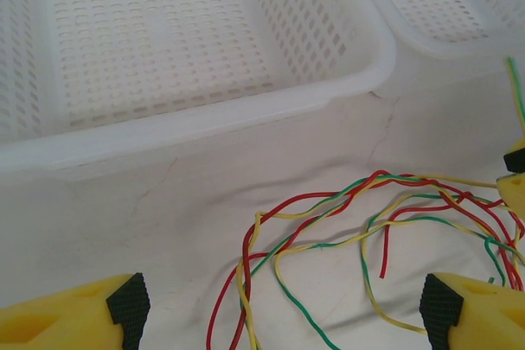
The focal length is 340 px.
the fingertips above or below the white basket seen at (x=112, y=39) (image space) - Below.
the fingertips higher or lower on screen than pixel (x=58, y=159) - Lower.
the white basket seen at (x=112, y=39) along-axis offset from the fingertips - 25.0 cm.
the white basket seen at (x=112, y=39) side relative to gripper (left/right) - Left.
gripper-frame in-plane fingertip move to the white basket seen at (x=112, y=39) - Left by 15.0 cm; up by 4.2 cm.
